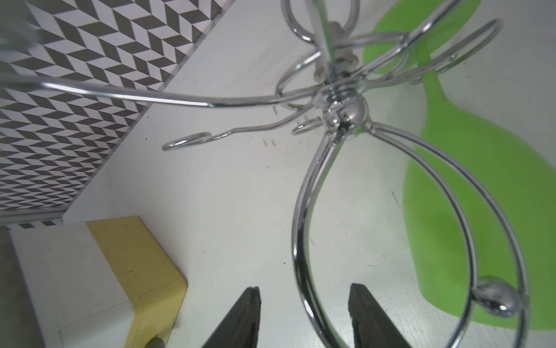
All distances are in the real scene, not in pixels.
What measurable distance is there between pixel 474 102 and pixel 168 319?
45.3 centimetres

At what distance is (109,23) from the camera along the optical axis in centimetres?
26.3

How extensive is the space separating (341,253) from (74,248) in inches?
14.20

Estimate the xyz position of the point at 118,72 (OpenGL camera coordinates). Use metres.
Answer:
(-0.273, 0.162, -0.323)

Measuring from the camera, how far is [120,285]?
0.854 ft

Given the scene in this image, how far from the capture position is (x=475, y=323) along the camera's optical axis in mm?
149

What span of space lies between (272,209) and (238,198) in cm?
5.4

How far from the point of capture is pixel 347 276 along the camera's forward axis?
0.199m

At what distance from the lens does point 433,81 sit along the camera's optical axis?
0.150 meters

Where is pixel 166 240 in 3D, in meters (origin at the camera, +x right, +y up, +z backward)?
(-0.204, -0.103, -0.341)

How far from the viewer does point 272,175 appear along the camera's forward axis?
0.244m

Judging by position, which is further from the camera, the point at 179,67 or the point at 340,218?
the point at 179,67

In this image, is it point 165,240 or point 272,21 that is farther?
point 165,240

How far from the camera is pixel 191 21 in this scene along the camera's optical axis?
0.294 metres

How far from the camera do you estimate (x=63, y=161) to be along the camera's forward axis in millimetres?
445

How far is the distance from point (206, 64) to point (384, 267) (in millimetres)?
344

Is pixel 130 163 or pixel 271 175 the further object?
pixel 130 163

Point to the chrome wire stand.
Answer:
(346, 116)
